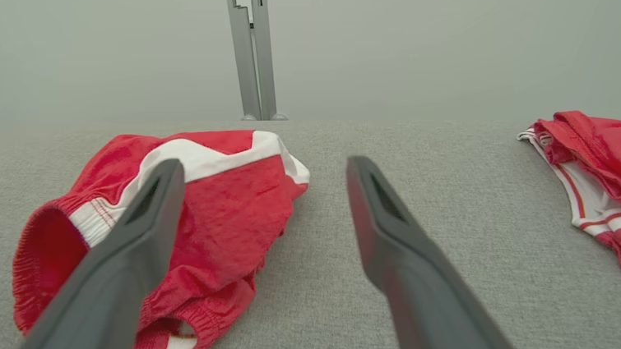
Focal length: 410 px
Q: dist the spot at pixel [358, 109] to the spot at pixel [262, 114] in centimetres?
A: Looks like 20.3 centimetres.
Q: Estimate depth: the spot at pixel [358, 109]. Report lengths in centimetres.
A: Roughly 85.7 centimetres from the viewpoint.
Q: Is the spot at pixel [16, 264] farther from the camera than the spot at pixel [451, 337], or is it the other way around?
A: It would be the spot at pixel [16, 264].
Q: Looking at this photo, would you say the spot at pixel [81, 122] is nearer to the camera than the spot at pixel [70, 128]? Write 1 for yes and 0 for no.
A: 0
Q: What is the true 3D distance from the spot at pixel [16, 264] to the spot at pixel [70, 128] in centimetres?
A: Around 38.7 centimetres, point to point.
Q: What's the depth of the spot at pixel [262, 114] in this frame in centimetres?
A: About 88.0 centimetres.
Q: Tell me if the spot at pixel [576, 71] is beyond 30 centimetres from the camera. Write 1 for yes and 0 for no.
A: 1
